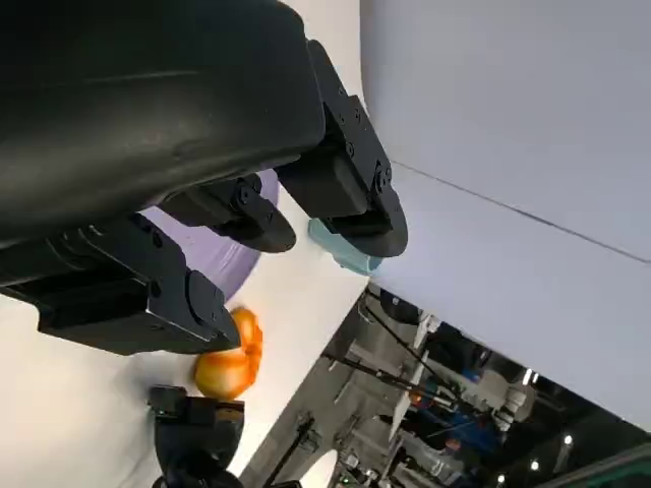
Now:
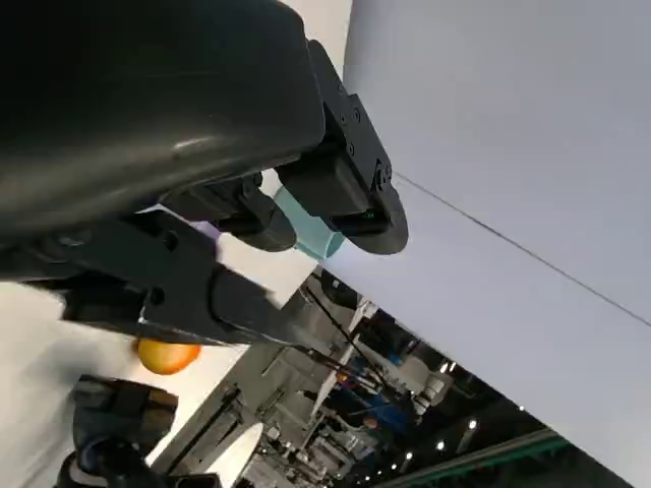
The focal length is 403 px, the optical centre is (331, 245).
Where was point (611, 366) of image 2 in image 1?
out of view
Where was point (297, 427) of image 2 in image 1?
[377, 454]
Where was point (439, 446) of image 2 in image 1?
[534, 466]
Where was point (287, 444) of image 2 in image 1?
[367, 472]
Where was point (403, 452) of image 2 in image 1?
[494, 475]
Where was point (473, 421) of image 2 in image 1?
[568, 436]
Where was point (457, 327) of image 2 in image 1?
[523, 330]
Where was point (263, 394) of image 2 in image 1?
[339, 422]
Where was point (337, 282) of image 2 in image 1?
[396, 299]
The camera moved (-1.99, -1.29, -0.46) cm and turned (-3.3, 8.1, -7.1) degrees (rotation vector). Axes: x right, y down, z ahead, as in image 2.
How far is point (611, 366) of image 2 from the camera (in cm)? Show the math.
Match in image 1: out of view, so can't triangulate
Estimated depth ≈ 57.4 cm
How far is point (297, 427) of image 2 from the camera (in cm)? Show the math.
Match in image 1: (377, 454)
Lens distortion: small
Corrected for the turn = (377, 454) rotated by (3.3, -8.1, 7.1) degrees = (296, 426)
Parallax in x = 296 − 297 = -1 px, too small to triangulate
Estimated depth ≈ 514.7 cm
